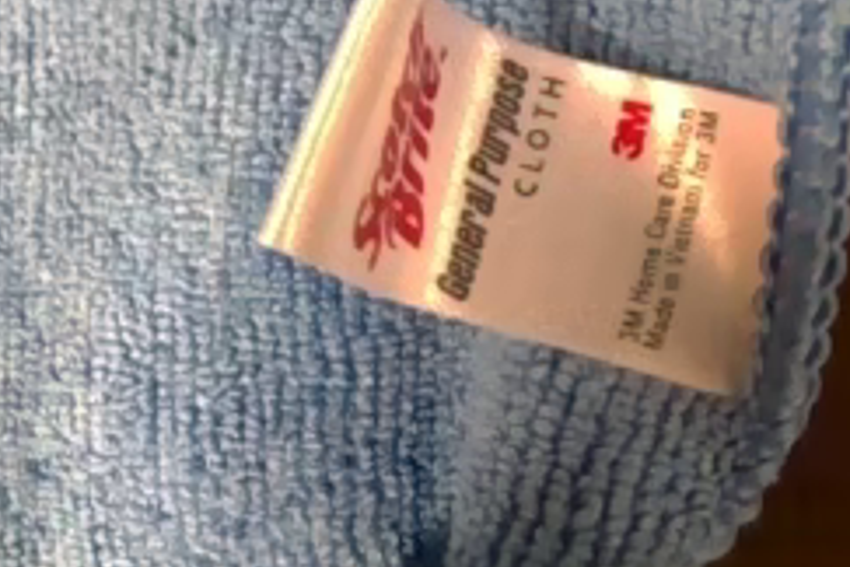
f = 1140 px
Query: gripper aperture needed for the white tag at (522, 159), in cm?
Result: I'd put it at 2.2cm.
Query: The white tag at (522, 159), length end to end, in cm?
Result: 3.9cm or so.
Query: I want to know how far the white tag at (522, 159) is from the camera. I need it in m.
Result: The white tag at (522, 159) sits about 0.089m away.
